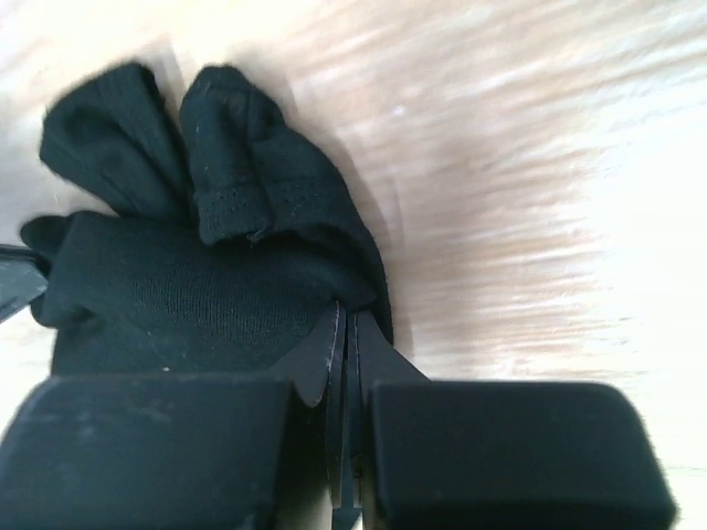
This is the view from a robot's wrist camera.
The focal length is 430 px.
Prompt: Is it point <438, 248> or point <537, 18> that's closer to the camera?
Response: point <537, 18>

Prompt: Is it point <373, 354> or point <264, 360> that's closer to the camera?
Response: point <373, 354>

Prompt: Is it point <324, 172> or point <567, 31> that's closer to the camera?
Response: point <567, 31>

